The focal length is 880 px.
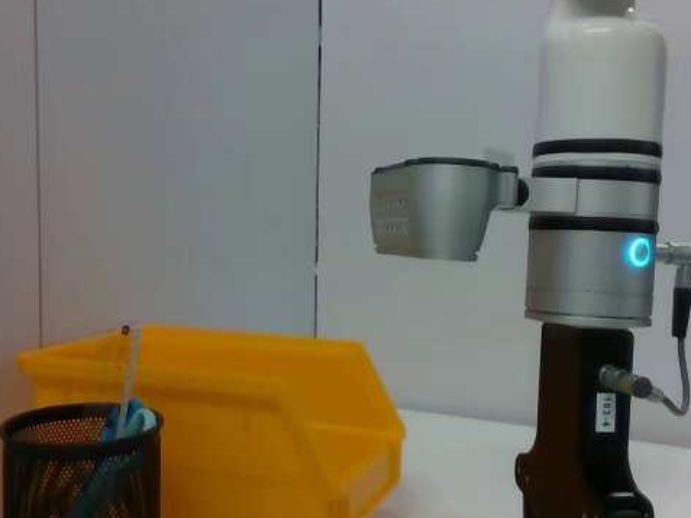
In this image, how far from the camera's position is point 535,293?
402 mm

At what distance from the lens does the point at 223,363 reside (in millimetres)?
650

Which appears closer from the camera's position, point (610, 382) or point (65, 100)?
point (610, 382)

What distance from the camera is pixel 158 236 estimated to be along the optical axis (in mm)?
725

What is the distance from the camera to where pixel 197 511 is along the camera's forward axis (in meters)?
0.528

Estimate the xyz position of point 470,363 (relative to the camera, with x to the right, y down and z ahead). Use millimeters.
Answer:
(129, 109, 916)

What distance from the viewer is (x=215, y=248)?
801 mm

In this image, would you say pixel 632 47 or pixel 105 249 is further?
pixel 105 249

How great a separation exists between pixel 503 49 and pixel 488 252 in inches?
7.93

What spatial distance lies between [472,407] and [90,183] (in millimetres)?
467

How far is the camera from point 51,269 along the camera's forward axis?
618 millimetres

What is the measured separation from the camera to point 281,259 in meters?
0.912

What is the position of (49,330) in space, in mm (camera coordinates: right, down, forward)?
(-208, 51, 620)

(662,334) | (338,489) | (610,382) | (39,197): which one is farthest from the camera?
(662,334)

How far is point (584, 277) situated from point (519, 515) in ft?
0.998

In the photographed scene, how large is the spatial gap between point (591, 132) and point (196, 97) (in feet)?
1.487

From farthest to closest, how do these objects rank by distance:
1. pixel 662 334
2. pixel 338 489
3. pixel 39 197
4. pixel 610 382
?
pixel 662 334, pixel 39 197, pixel 338 489, pixel 610 382

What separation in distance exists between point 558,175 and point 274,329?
548mm

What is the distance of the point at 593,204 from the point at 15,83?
1.279 ft

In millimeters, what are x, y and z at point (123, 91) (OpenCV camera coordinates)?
(-170, -129, 680)

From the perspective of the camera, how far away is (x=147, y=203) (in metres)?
0.709

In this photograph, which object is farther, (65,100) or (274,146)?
(274,146)

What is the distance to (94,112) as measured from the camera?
0.652 metres
